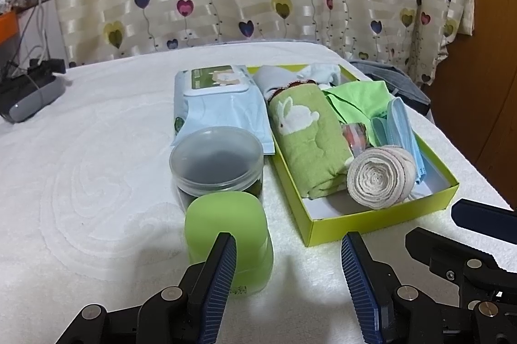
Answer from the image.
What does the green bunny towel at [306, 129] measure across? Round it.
Approx. 2 in

